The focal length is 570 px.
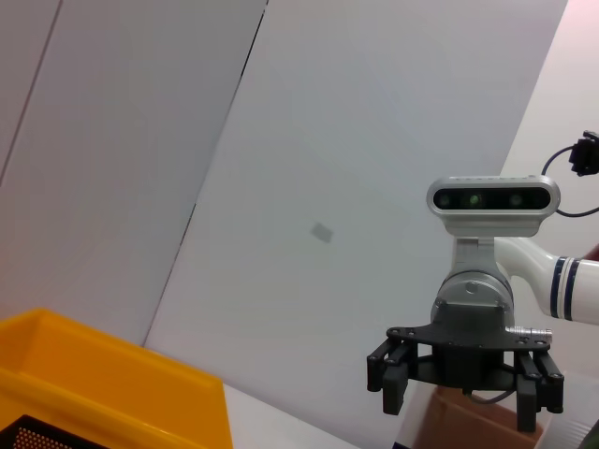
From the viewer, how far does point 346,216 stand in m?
0.85

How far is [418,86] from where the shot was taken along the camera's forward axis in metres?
0.82

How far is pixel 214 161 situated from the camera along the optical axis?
87.0 centimetres

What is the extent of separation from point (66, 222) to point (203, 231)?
1.040ft

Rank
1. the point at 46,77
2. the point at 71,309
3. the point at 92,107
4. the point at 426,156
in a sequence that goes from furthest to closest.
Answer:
the point at 426,156 > the point at 71,309 > the point at 92,107 > the point at 46,77

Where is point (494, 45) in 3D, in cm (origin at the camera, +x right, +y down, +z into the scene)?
(28.1, -25.5, 80.5)

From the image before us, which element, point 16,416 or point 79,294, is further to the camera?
point 79,294

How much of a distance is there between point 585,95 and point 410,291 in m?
0.98

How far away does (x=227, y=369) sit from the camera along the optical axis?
887 mm

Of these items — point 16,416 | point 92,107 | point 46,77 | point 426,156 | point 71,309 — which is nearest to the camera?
point 16,416

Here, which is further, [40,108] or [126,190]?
[126,190]

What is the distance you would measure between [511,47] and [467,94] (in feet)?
0.28

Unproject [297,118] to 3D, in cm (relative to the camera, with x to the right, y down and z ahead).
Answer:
(0.6, -16.3, 85.2)

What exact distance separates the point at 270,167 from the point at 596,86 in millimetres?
1076

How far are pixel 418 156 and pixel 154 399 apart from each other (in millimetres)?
506

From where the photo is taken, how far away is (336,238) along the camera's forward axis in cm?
85.4

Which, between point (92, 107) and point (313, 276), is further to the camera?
point (313, 276)

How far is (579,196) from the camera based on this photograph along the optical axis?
149.7 centimetres

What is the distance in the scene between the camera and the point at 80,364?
20.75 inches

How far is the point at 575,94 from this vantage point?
1506 millimetres

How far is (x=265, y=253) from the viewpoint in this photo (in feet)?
2.85

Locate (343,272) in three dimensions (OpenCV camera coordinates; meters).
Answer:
(0.076, 0.069, 0.856)

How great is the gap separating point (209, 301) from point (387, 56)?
0.45 metres
